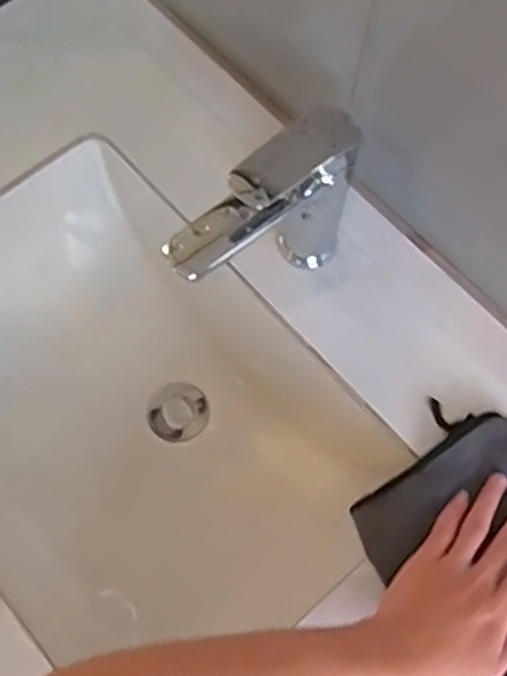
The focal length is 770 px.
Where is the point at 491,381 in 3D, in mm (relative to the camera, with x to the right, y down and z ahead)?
(190, 35, 617)

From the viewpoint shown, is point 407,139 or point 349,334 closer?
point 349,334

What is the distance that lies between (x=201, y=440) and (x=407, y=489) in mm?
226

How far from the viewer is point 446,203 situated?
2.330 ft

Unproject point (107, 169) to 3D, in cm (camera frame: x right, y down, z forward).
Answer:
(-12.7, -14.7, 66.6)

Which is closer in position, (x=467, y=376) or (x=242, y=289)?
(x=467, y=376)

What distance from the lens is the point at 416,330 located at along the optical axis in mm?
617

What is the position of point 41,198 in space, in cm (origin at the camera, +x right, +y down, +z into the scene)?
(-18.4, -12.1, 66.0)

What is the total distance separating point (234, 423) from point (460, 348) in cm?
22.5

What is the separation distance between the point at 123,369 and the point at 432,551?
1.043 feet

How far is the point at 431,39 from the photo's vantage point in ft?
2.21

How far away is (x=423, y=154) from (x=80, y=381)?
373 mm

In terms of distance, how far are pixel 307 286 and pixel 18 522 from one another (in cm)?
31.3

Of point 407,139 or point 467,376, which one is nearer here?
point 467,376

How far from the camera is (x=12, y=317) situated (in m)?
0.65

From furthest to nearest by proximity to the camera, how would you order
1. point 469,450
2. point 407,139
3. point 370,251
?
point 407,139, point 370,251, point 469,450

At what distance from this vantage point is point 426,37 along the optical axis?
674 mm

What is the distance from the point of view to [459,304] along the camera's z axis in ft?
2.02

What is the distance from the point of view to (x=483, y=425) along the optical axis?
22.42 inches

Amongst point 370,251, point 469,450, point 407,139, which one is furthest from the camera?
point 407,139

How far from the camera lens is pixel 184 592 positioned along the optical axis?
0.68 metres

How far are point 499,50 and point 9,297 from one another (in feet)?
1.54

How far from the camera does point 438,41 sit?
2.206ft
